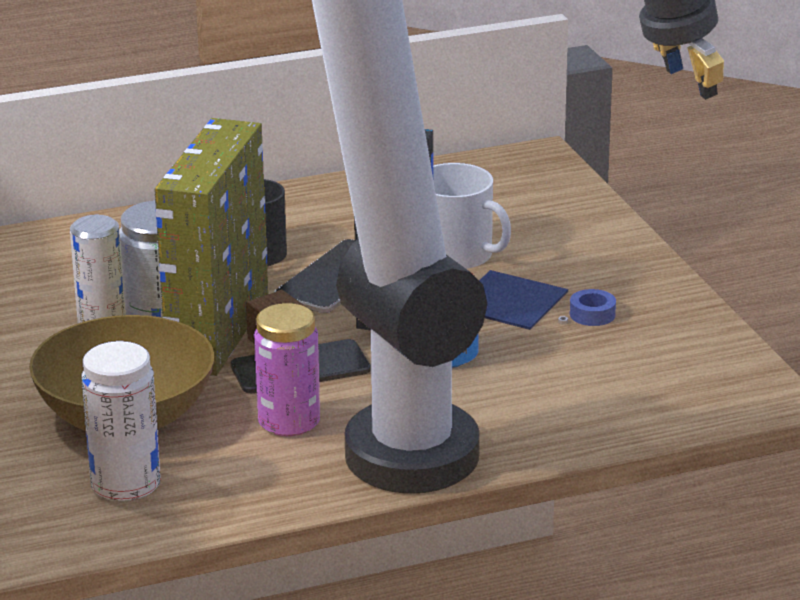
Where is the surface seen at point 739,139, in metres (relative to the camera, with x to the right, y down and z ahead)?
(0.654, -0.309, 4.548)

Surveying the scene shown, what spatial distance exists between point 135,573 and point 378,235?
1.296ft

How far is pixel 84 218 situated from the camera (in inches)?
101.16

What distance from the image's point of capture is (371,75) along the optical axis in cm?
211.8

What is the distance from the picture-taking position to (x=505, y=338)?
260.2cm

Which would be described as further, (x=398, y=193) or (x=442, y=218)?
(x=442, y=218)

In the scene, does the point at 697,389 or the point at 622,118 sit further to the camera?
the point at 622,118

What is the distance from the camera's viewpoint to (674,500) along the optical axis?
345.7cm

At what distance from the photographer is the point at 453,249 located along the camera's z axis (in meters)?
2.731

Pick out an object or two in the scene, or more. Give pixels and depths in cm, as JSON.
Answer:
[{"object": "jar", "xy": [121, 421], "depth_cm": 227.2}]

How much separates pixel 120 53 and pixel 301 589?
1959 millimetres

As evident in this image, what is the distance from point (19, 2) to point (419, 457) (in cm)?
310.4

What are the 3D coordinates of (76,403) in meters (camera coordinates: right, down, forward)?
(-0.324, 0.104, 2.361)

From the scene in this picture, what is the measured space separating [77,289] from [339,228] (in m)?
0.388

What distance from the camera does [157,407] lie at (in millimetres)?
2367

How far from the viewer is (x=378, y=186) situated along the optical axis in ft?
7.163

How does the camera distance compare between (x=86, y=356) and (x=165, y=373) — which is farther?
(x=165, y=373)

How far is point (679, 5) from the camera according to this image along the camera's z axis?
90.62 inches
